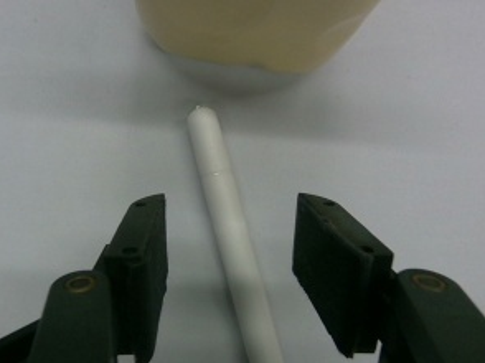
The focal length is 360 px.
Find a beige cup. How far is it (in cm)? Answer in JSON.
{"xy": [274, 35], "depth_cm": 12.0}
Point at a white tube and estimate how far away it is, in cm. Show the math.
Pixel: (244, 281)
Endpoints: (222, 257), (251, 249)
Span in the image = √((251 − 222)² + (257 − 249)²) = 30 px
Actual span ≈ 1.1 cm
Distance from the camera = focal length × actual span ÷ span in the image = 360 × 1.1 ÷ 30 = 13.2 cm
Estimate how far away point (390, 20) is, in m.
0.16
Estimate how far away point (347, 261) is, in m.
0.08
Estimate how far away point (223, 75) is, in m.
0.15
